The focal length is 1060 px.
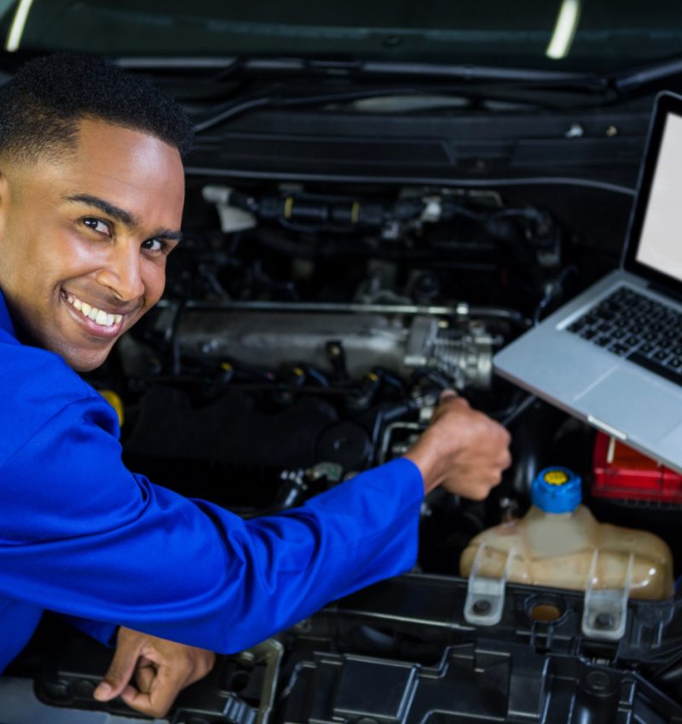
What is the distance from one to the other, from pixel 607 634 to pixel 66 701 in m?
0.77

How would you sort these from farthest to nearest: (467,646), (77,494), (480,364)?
1. (480,364)
2. (467,646)
3. (77,494)

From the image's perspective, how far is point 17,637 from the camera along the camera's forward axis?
5.03 feet

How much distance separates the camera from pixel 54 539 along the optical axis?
1.24 m

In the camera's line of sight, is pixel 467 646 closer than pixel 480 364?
Yes

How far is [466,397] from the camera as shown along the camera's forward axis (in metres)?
1.88

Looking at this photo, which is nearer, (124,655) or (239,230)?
(124,655)

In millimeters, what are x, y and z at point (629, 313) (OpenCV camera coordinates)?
(493, -84, 1806)

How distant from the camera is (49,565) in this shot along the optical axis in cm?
126

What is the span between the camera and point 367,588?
153 cm

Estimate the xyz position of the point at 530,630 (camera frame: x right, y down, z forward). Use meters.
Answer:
(0.26, 0.37, 1.45)

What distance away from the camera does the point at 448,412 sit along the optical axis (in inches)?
65.7

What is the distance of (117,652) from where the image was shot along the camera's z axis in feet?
4.98

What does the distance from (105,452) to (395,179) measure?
0.87 m

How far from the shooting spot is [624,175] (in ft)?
6.06

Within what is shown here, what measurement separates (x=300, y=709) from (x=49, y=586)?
0.38 metres

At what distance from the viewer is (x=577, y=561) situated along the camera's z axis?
158cm

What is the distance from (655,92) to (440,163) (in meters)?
0.38

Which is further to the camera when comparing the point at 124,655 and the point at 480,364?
the point at 480,364

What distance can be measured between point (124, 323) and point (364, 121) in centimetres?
68

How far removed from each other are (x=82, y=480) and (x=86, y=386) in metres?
0.14

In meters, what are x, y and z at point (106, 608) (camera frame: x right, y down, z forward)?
(-0.29, 0.30, 1.30)

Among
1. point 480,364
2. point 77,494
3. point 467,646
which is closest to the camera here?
point 77,494
